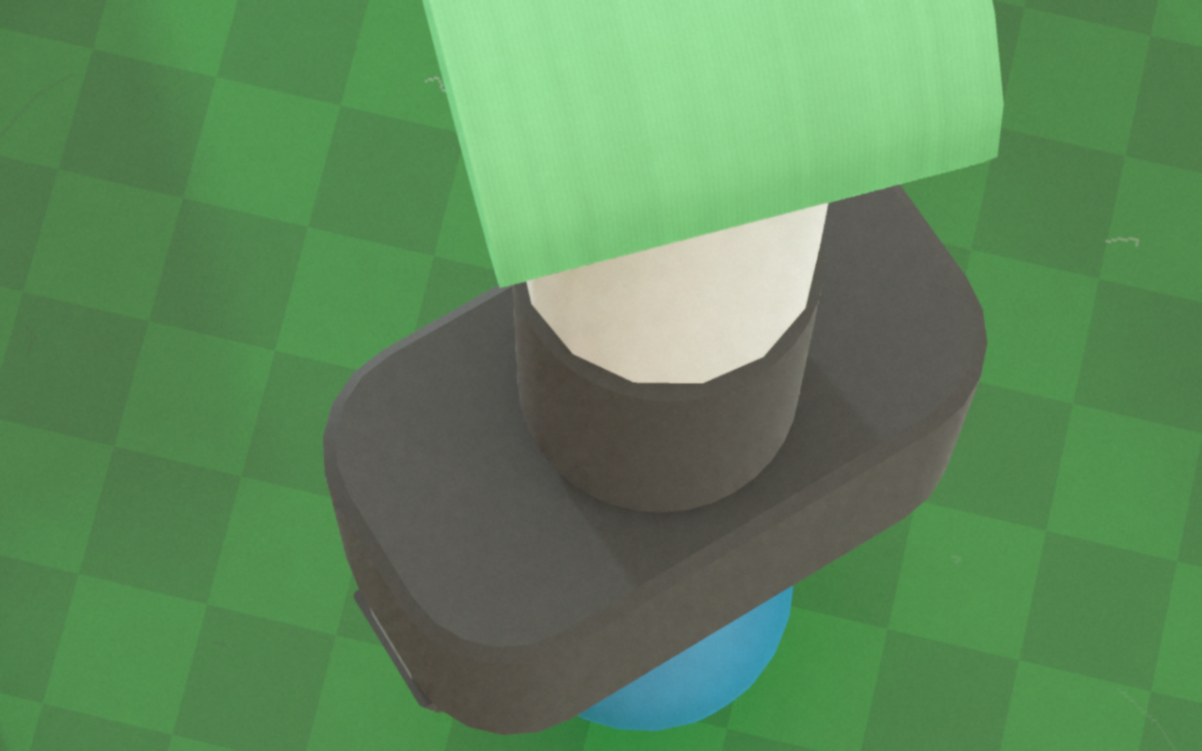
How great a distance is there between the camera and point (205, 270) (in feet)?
2.170

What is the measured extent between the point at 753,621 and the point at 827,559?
4.7 cm

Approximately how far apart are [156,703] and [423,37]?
0.548 ft

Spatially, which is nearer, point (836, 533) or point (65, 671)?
point (836, 533)

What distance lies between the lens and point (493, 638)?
42.7cm

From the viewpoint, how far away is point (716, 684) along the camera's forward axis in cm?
52.2

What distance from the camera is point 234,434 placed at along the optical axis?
654mm

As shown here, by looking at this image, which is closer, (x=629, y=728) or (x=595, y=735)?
(x=629, y=728)

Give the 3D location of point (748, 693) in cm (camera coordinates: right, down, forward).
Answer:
(3.3, 7.1, 64.1)

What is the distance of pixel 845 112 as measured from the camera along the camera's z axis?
1.007ft

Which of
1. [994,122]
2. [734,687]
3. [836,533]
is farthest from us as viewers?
[734,687]

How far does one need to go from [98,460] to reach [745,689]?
0.621 ft

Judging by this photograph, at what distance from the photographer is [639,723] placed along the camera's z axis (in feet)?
1.732

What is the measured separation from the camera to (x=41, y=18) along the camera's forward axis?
0.674m

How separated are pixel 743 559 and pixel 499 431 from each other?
0.141 feet

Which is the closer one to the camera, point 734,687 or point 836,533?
point 836,533

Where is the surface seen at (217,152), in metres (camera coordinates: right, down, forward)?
(-0.090, -0.052, 0.667)

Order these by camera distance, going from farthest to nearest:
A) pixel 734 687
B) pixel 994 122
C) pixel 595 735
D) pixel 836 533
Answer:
1. pixel 595 735
2. pixel 734 687
3. pixel 836 533
4. pixel 994 122

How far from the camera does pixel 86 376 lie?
65.7cm

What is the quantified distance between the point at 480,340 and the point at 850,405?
58mm

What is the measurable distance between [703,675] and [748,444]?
113mm

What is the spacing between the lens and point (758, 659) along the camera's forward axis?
52.7cm

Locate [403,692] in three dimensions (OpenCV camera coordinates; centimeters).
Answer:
(-4.4, 7.1, 64.2)
